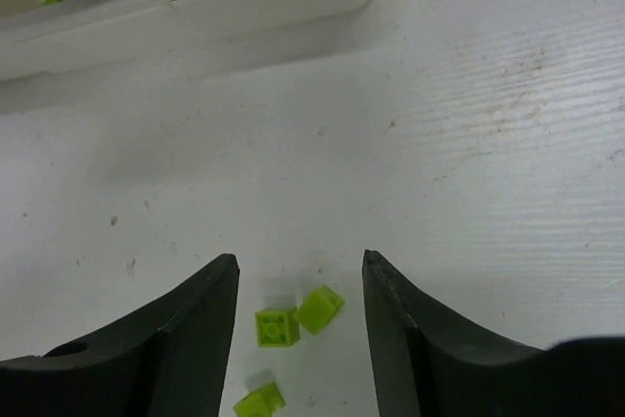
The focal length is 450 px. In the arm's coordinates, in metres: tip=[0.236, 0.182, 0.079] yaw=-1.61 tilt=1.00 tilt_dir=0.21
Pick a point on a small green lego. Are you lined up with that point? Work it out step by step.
Small green lego: at (321, 305)
Spot straight below the gripper: (350, 255)
Error right in the picture ~ -0.009 m
Error up in the picture ~ -0.021 m
Picture right, in the arm's axes = (cos(yaw), sin(yaw)) = (cos(-1.61), sin(-1.61)) = (-0.039, -0.999)
Picture up, in the arm's axes = (-sin(yaw), cos(yaw)) = (0.999, -0.039)
Move = error right * picture right + error up * picture up = -0.009 * (-0.039, -0.999) + (-0.021) * (0.999, -0.039) = (-0.021, 0.010) m
Target = tip + move = (0.236, 0.182) + (-0.021, 0.010) = (0.215, 0.192) m
Length of the move = sqrt((-0.021)**2 + 0.010**2) = 0.023 m
Lined up (within 0.02 m)? 0.023 >= 0.02, so no
